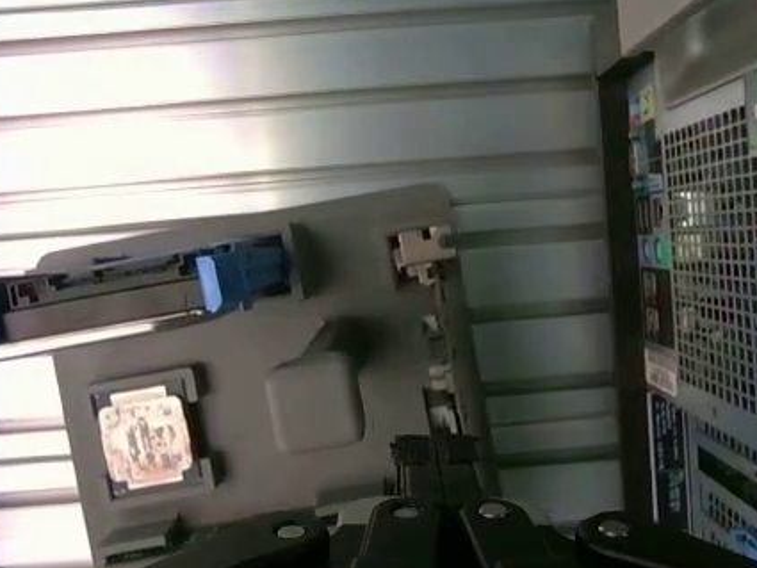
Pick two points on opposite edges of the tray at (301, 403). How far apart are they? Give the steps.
Real size ≈ 21.7 cm
Edges: (64, 418), (469, 328)
Size in pixels = √((469 − 64)² + (418 − 328)²) = 415 px
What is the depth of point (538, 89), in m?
0.371
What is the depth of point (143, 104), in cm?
36.7
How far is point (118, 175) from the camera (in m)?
0.368
